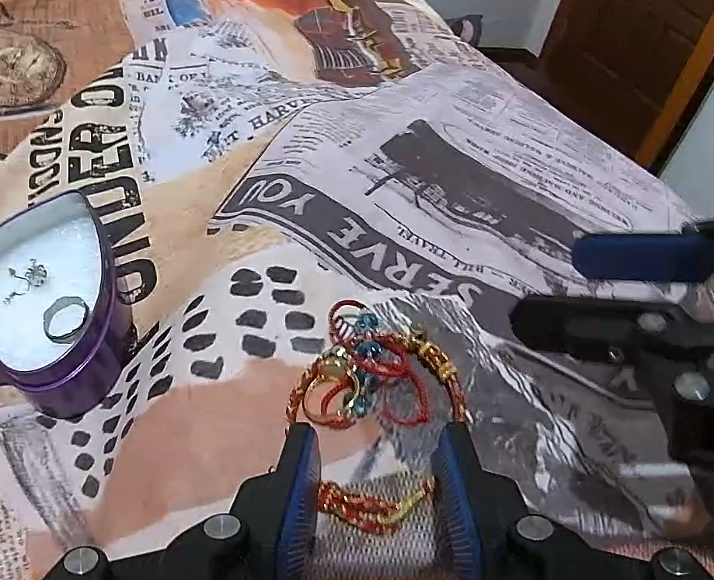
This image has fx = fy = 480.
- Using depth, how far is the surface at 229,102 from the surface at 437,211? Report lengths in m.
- 0.159 m
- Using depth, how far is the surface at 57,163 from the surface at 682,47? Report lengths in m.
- 1.877 m
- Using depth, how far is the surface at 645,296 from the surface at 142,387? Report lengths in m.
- 0.210 m
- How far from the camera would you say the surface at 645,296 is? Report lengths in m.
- 0.187 m
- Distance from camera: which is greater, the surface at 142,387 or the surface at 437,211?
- The surface at 437,211
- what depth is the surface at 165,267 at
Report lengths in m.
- 0.213 m
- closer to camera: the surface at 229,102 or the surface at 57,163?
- The surface at 57,163
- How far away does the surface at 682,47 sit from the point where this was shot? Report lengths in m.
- 1.265 m
